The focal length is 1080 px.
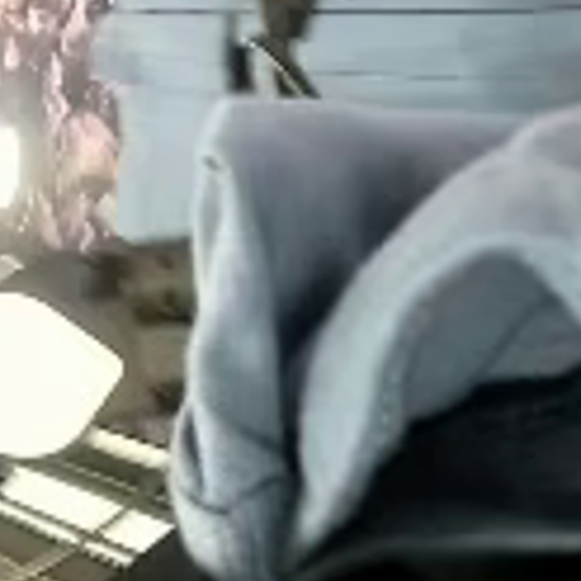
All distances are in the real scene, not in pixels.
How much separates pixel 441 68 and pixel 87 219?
0.796ft

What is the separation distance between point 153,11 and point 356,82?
0.127 meters

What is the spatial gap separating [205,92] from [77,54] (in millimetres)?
98

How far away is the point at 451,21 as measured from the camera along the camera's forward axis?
0.445 metres

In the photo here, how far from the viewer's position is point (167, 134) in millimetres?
555

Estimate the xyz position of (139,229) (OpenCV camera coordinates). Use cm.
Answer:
(-8.1, -3.3, 58.1)

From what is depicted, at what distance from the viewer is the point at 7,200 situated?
0.656 m

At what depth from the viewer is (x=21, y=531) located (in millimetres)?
688

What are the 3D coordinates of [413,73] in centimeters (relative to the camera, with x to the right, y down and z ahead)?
(5.1, -9.0, 46.0)

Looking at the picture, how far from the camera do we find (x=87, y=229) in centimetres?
61.3

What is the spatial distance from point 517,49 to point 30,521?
429 millimetres

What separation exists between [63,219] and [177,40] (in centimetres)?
14.0

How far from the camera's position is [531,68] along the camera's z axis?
0.429 meters

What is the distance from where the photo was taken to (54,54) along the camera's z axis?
1.981 ft

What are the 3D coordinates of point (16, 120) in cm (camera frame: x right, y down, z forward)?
(-16.0, -10.0, 63.6)

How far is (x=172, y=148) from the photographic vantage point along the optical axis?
1.822 ft

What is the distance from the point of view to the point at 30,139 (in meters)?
0.630
